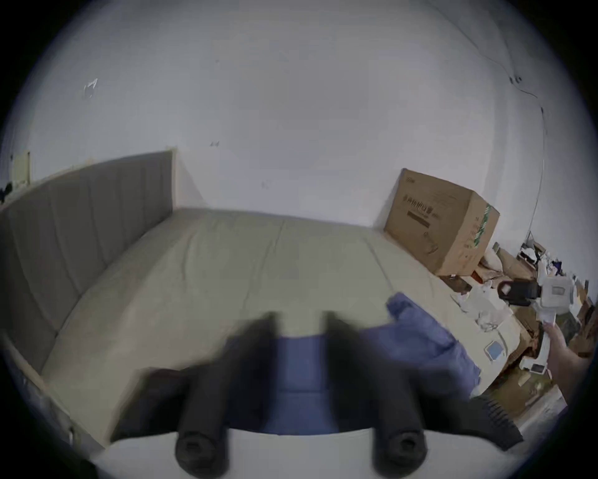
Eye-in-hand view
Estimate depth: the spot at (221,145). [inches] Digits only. 34
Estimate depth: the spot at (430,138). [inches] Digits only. 38
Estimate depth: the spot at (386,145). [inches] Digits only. 39
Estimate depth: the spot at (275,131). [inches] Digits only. 34
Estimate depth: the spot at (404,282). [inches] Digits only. 26
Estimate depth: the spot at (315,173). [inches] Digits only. 40
